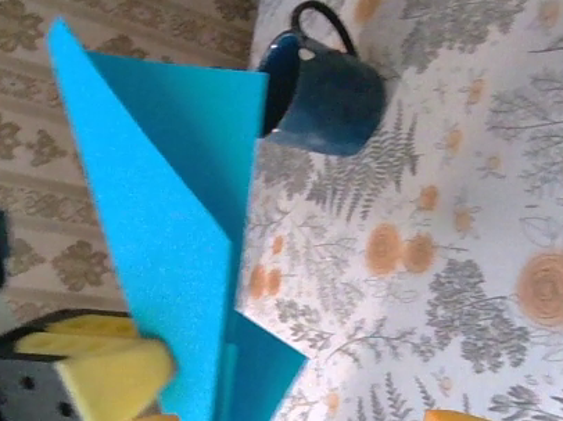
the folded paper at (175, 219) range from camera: 19.3 centimetres.
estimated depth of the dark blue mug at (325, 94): 41.7 centimetres.
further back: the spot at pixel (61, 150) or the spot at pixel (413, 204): The spot at pixel (61, 150).
